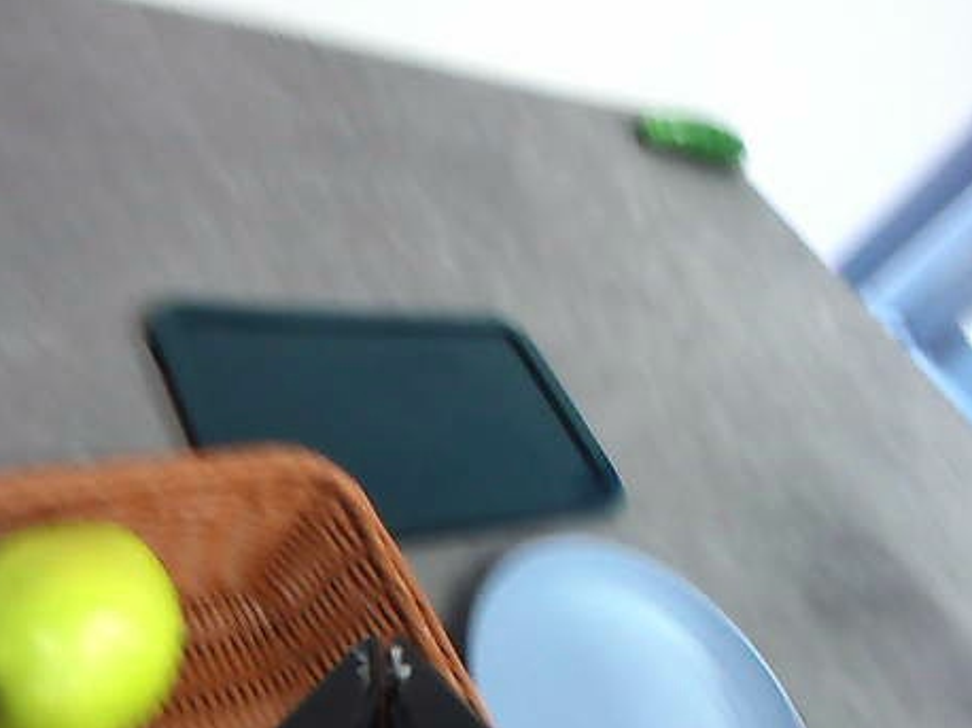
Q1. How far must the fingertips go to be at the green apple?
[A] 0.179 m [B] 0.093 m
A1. [A] 0.179 m

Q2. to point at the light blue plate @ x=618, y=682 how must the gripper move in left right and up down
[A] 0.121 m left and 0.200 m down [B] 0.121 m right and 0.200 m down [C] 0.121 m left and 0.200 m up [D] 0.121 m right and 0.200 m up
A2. [B] 0.121 m right and 0.200 m down

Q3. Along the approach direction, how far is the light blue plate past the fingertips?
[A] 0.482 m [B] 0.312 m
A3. [B] 0.312 m

